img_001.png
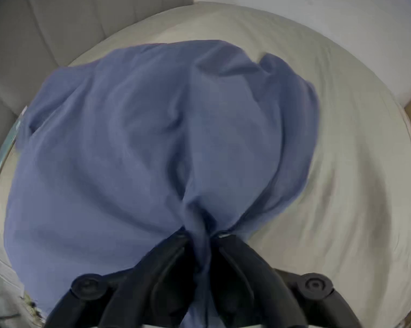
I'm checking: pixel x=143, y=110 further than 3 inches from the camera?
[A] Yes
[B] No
A
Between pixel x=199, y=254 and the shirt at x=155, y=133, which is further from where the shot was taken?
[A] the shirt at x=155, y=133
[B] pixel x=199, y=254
A
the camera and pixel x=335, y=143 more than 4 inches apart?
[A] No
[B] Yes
B
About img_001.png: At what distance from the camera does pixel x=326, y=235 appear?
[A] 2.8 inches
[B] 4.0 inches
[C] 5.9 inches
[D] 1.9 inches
B
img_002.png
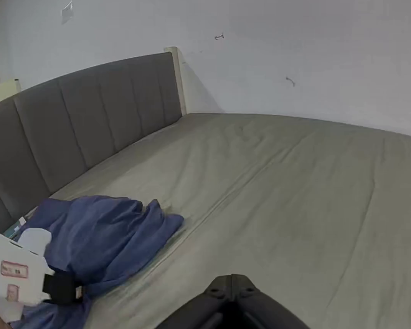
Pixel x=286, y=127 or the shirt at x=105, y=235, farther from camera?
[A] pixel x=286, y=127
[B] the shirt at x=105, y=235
A
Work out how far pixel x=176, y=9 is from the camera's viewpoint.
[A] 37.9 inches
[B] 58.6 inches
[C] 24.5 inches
A
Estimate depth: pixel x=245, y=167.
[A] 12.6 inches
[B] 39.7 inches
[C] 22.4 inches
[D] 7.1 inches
C
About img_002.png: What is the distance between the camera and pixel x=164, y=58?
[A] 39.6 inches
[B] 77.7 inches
A
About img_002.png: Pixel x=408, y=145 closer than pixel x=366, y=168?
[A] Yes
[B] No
B
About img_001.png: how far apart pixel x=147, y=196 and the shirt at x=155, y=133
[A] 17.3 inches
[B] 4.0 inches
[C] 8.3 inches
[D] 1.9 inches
D
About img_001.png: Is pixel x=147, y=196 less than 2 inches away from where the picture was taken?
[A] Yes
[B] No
B
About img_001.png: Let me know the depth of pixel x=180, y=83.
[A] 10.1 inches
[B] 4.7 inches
B
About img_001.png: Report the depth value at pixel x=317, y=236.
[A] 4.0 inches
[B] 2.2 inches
A
